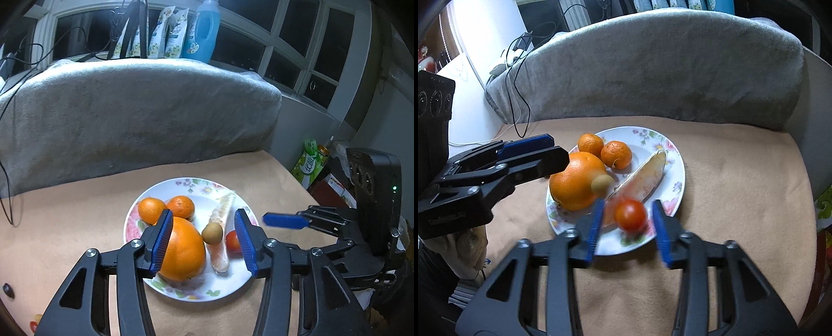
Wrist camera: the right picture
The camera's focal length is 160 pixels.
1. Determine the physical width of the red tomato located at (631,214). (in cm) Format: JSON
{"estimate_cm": 3.1}
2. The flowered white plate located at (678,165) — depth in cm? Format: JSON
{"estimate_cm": 16.7}
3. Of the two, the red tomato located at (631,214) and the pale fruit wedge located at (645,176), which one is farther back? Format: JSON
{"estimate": "pale fruit wedge"}
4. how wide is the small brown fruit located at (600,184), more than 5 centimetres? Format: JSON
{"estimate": false}
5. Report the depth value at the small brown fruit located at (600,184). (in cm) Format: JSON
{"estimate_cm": 16.5}
